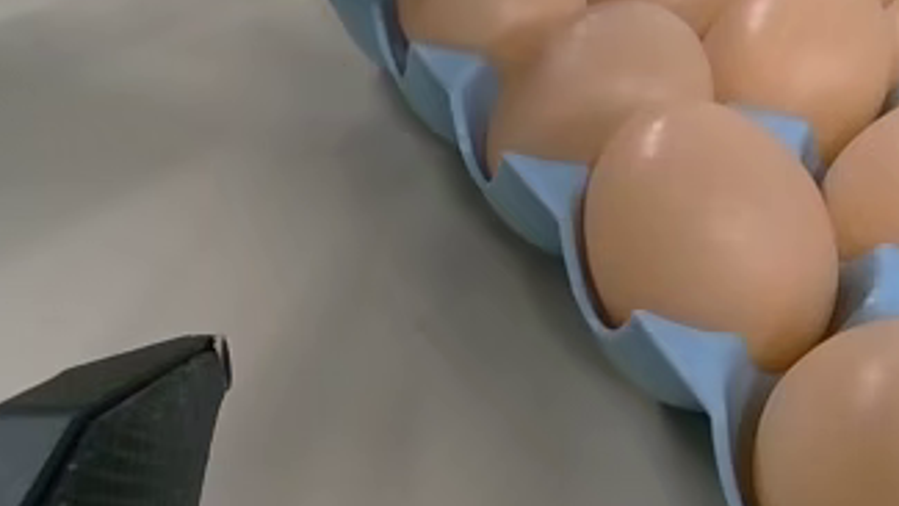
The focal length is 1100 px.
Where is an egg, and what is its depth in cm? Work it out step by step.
Pixel: (709, 233)
Edges: (587, 191), (837, 265)
Apparent span = sqrt((837 - 587)^2 + (265 - 191)^2) = 261 px
Real span ≈ 4.5 cm
Depth = focal length * real span / apparent span = 1100 * 4.5 / 261 = 19.0 cm
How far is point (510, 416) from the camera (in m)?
0.199
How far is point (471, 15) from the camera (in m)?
0.240
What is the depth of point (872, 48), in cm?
23.7
